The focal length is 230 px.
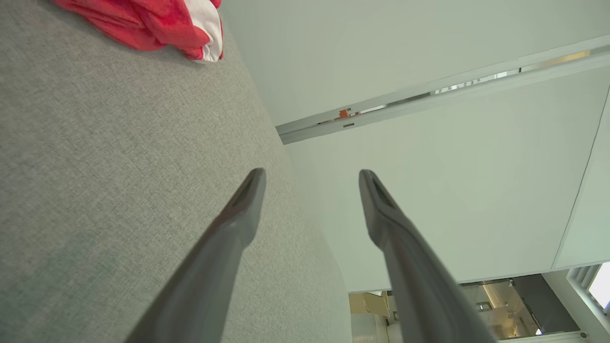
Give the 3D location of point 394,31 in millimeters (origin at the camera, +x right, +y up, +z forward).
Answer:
(226, 336, 580)

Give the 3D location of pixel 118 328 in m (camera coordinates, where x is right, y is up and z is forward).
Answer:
(-0.111, -0.098, 0.131)

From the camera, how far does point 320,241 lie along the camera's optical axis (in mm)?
530

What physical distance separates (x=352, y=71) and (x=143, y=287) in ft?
2.131

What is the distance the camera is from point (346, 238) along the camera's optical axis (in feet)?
3.352

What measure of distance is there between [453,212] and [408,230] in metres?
0.957

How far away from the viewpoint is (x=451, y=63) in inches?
23.68

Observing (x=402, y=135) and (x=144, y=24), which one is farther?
(x=402, y=135)

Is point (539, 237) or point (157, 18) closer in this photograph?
point (157, 18)

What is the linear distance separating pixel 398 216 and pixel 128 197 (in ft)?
0.543

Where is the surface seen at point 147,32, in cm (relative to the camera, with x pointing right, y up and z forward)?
(-11.7, 9.9, 16.8)

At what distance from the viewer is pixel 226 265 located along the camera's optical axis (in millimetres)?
67

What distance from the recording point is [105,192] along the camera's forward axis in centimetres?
13.9

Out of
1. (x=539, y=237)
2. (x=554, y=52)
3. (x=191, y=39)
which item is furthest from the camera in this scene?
(x=539, y=237)

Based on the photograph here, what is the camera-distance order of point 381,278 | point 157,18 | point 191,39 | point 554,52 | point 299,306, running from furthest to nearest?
point 381,278, point 554,52, point 299,306, point 191,39, point 157,18

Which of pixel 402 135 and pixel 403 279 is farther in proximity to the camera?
pixel 402 135

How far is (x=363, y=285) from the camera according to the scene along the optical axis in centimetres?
119.4

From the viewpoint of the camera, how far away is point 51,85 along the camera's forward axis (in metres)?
0.122

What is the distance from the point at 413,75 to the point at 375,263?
84.3cm

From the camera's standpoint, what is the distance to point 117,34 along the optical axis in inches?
6.01

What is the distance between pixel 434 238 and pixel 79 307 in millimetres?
1073

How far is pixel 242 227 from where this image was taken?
0.255 ft

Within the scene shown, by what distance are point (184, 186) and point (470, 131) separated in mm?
790
